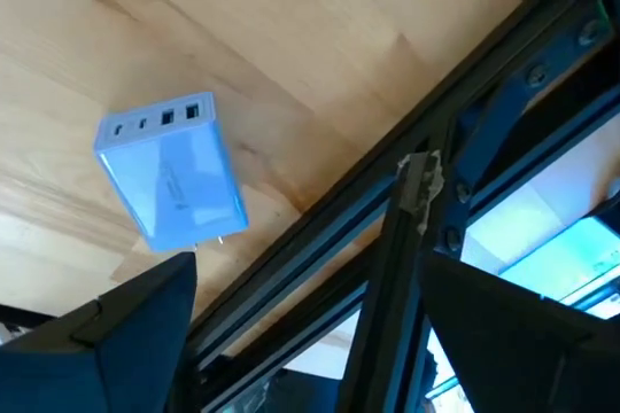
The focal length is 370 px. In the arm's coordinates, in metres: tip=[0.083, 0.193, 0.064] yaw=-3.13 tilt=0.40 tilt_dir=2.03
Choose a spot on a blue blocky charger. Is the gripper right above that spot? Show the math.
Blue blocky charger: pixel (159, 145)
Spot straight below the gripper: (269, 133)
Error right in the image ≈ -0.044 m
Error up in the image ≈ 0.015 m (as if seen from straight overhead; perspective puts the point's pixel below the landing spot)
Image right, in the arm's axes = (cos(yaw), sin(yaw)) = (cos(-3.13), sin(-3.13)) = (-1.000, -0.012)
Image up, in the arm's axes = (-sin(yaw), cos(yaw)) = (0.012, -1.000)
Move = error right · image right + error up · image up = -0.044 · (-1.000, -0.012) + 0.015 · (0.012, -1.000) = (0.044, -0.014) m
Target = tip + move = (0.083, 0.193) + (0.044, -0.014) = (0.127, 0.179) m
Length of the move = √(0.044² + (-0.014)²) = 0.046 m
Lined up (within 0.02 m)? 0.046 ≥ 0.02, so no
